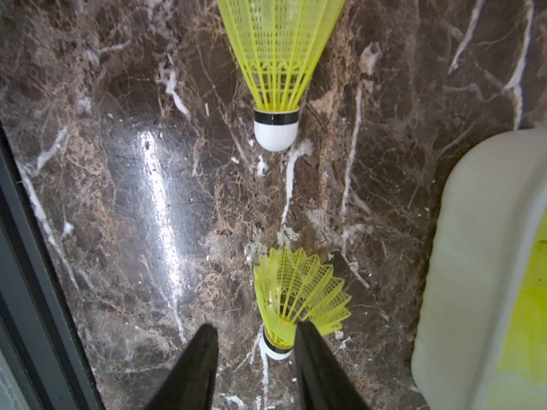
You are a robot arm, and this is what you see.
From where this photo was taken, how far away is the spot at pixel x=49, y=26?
0.121 m
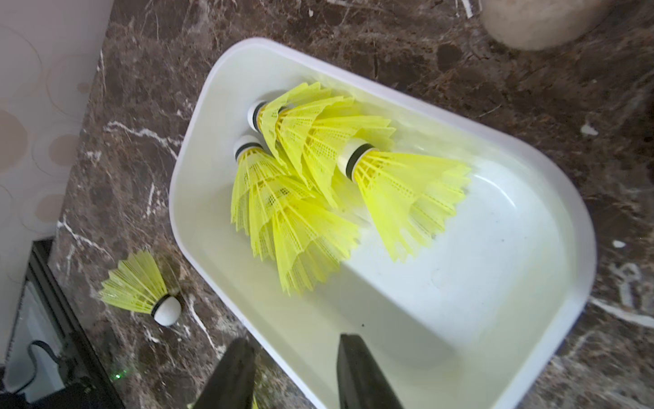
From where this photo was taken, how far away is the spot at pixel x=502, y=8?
0.158 m
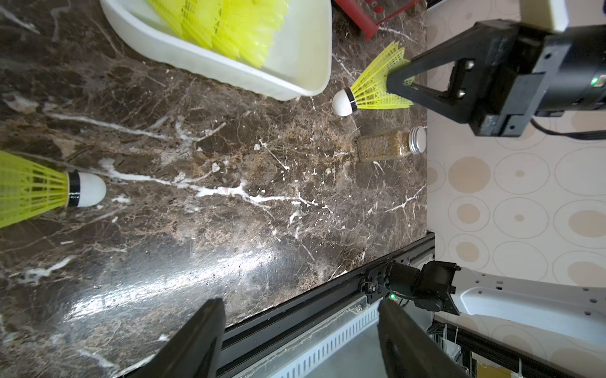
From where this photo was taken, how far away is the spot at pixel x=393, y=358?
0.081 m
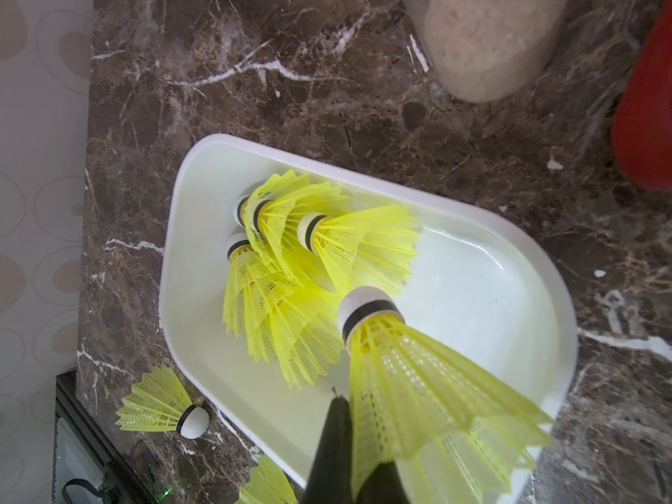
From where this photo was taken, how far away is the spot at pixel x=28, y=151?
0.442 m
